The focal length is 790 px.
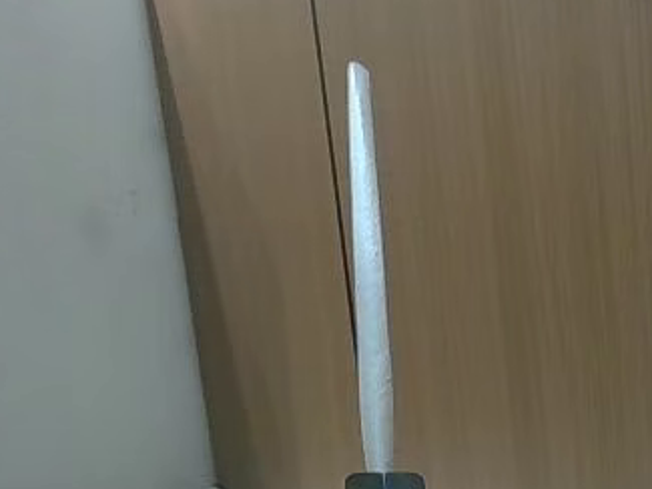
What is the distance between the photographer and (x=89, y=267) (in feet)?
2.960

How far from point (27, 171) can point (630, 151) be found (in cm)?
65.7

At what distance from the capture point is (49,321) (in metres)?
0.875

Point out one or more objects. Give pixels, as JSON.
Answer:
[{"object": "white straw", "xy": [368, 293]}]

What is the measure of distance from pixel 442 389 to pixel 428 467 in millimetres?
75

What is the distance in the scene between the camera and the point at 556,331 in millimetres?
485

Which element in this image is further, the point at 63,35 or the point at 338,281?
the point at 63,35

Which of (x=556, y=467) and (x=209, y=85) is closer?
(x=556, y=467)

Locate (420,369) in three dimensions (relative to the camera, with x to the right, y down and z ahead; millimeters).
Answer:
(73, 98, 608)

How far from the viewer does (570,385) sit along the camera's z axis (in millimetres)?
481

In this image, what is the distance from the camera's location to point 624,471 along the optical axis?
17.88 inches

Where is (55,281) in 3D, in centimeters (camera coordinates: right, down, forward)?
(-30.2, 4.2, 88.0)

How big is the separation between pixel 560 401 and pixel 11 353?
0.610 metres

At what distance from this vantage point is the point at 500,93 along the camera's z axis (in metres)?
0.501

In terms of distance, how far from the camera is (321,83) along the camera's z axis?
0.668m

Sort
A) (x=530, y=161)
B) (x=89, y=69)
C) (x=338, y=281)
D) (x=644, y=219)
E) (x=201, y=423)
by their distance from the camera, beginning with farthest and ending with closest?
(x=201, y=423), (x=89, y=69), (x=338, y=281), (x=530, y=161), (x=644, y=219)

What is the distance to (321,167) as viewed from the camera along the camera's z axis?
68.5cm

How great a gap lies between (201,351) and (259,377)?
0.491 ft
